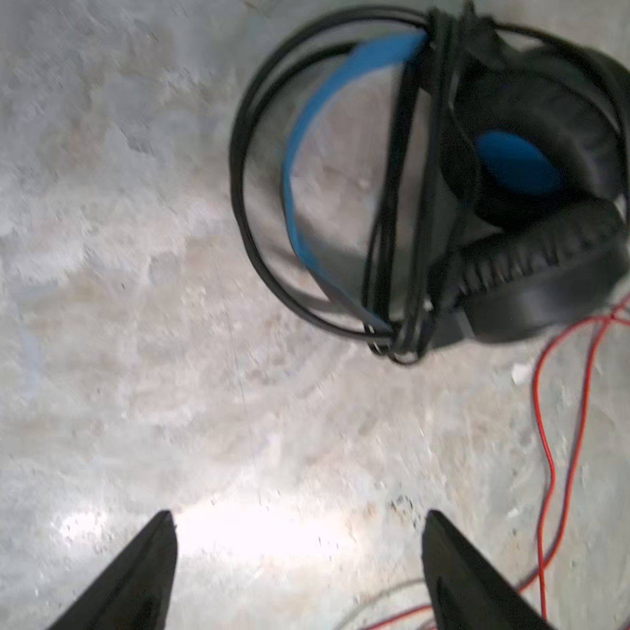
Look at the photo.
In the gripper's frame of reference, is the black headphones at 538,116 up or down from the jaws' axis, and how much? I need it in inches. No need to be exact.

Move the gripper 4 in up.

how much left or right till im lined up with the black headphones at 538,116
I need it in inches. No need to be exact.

5 in to the right.

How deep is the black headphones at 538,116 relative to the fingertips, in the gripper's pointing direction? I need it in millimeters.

That'd be 133 mm.

